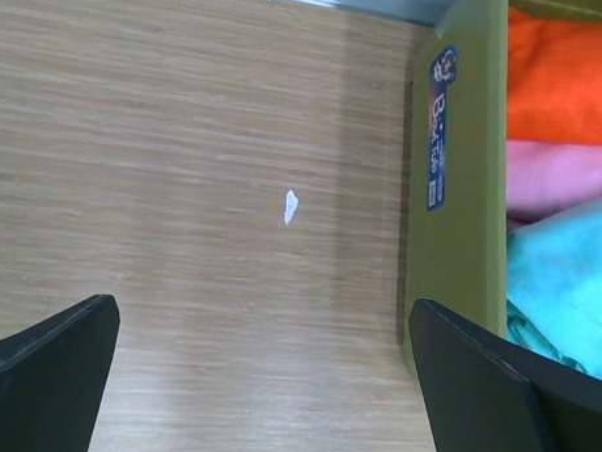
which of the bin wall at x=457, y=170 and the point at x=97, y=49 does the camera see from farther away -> the point at x=97, y=49
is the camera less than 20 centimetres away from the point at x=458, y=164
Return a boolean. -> false
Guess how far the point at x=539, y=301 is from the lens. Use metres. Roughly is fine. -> roughly 0.30 metres
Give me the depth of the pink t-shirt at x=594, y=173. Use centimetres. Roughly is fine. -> roughly 38 centimetres
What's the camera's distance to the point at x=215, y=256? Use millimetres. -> roughly 414 millimetres
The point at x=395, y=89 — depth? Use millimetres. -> roughly 482 millimetres
